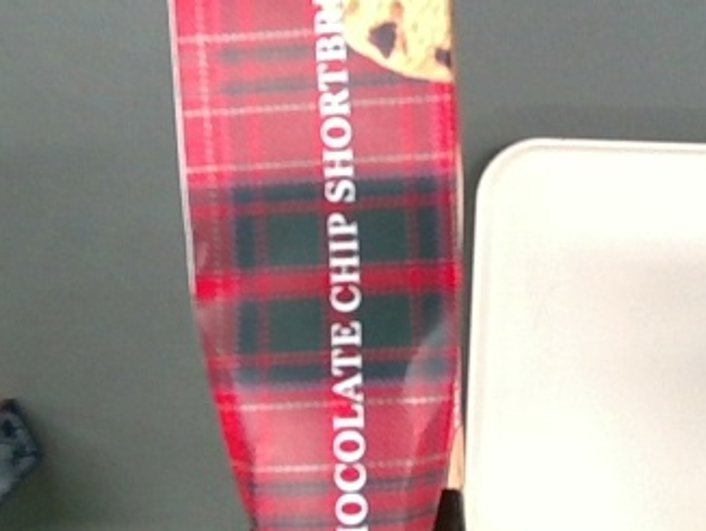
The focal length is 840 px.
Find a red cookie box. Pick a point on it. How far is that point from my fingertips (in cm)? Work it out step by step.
Where the fingertips would meet: at (355, 521), depth ≈ 16.3 cm
Red cookie box: at (325, 243), depth ≈ 11.5 cm
Ahead = object depth - fingertip depth = 11.5 - 16.3 = -4.8 cm
Right of the fingertips ≈ 0.0 cm
Down from the fingertips ≈ -5.3 cm
Straight-line distance = √(ahead² + right² + down²) = √((-4.8)² + 0.0² + (-5.3)²) = 7.2 cm
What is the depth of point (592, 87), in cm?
46.8
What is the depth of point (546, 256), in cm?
48.6
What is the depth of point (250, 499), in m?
0.120
